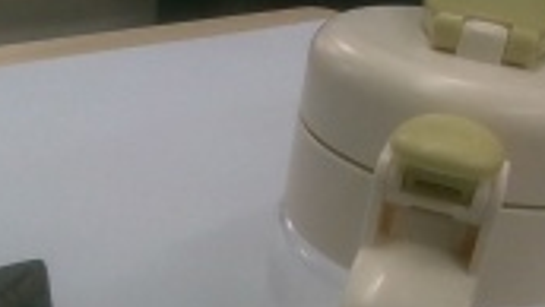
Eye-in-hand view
[request] Find the depth of the surface at (375,200). I need it in millimeters. Number only.
[reply] 117
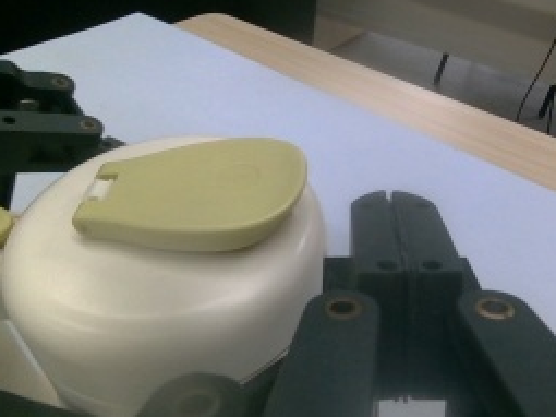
[request] Find the depth of the surface at (509,332). I need it in millimeters. Number only.
[reply] 59
